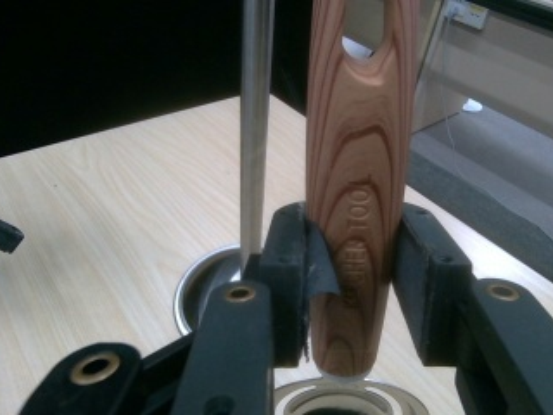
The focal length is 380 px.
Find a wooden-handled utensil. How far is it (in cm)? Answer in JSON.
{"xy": [360, 90], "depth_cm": 8.1}
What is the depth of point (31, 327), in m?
0.338
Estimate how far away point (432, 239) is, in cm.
8.4
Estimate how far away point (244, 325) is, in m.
0.061
